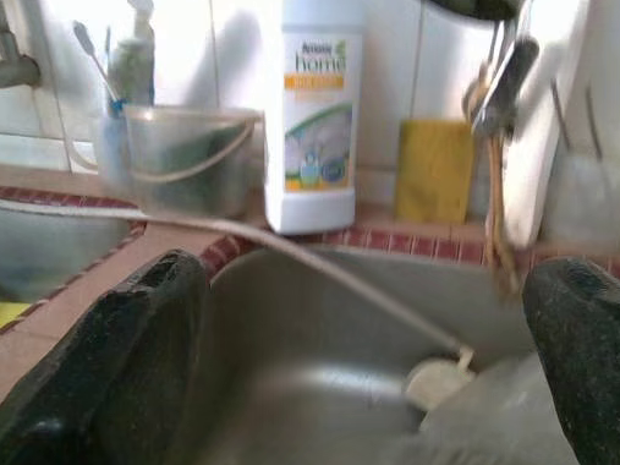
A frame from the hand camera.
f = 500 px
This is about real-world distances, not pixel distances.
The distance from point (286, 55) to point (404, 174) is 14.7 centimetres.
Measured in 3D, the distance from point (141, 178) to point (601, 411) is 38.8 centimetres.
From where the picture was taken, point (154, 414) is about 7.0 centimetres away.
